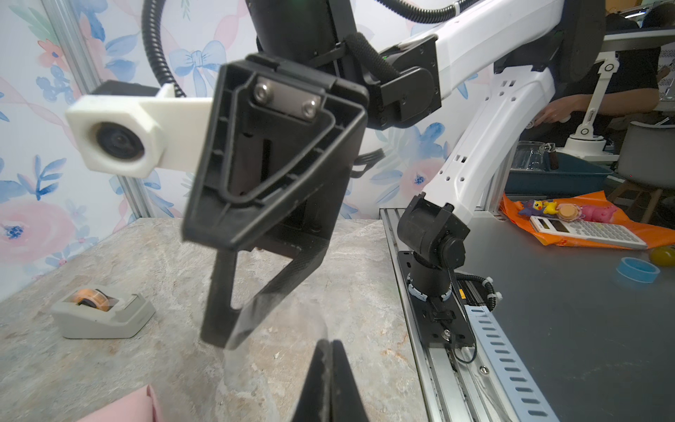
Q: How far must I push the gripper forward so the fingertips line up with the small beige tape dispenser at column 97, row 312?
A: 194 millimetres
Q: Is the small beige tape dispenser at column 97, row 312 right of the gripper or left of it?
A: left
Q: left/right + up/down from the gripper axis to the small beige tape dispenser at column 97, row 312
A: left 342 millimetres, down 186 millimetres
